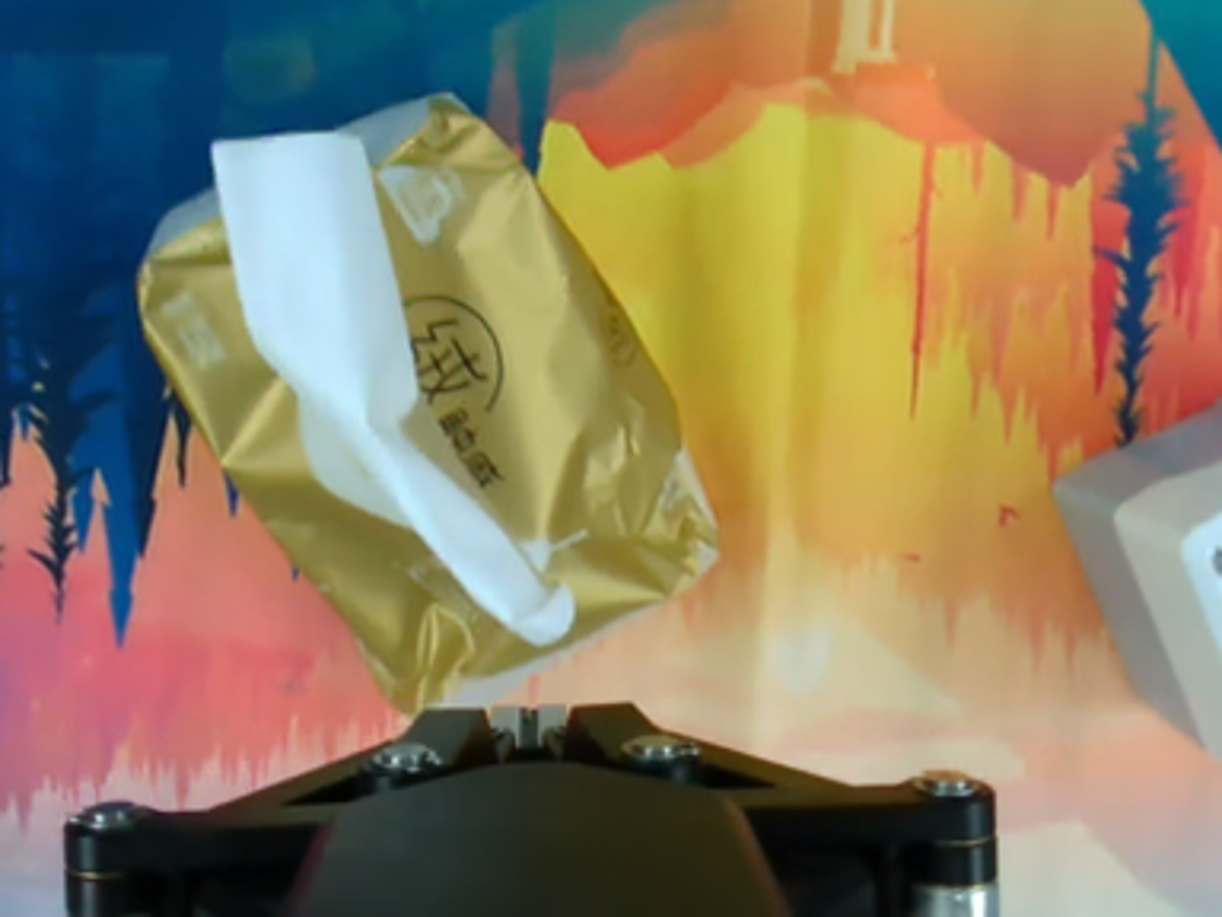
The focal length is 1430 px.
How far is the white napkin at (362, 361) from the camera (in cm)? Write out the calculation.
Actual size ~ 10.2 cm
Endpoints: (260, 139), (469, 593)
Apparent size = sqrt((469 - 260)**2 + (593 - 139)**2) = 500 px
Distance from the camera = focal length * actual size / apparent size = 1430 * 10.2 / 500 = 29.2 cm
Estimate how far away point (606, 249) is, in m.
0.374
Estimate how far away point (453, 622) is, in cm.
34.5
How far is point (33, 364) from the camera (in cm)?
36.8
